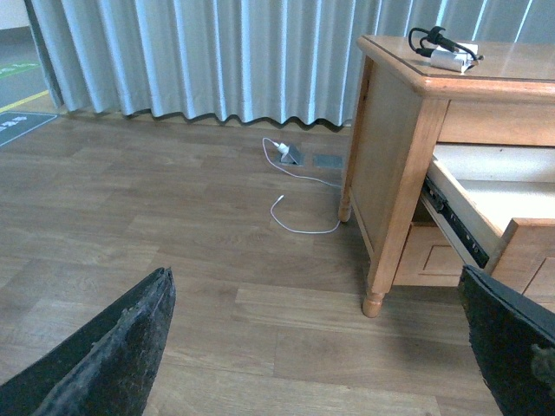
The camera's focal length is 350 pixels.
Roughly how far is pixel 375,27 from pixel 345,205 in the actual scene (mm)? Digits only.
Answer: 817
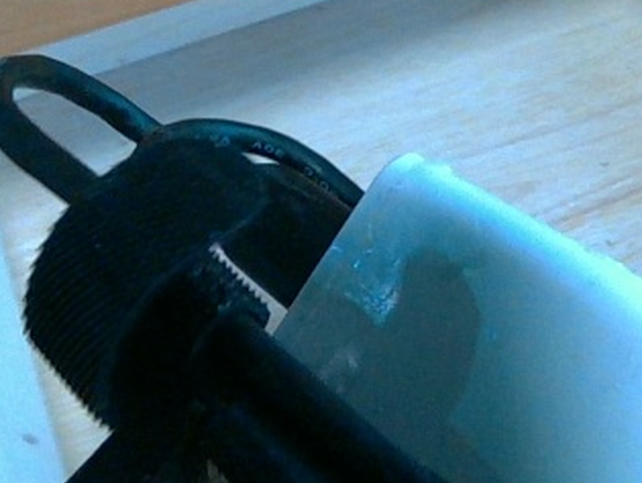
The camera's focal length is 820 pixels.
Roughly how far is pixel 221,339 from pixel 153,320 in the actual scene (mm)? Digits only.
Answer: 6
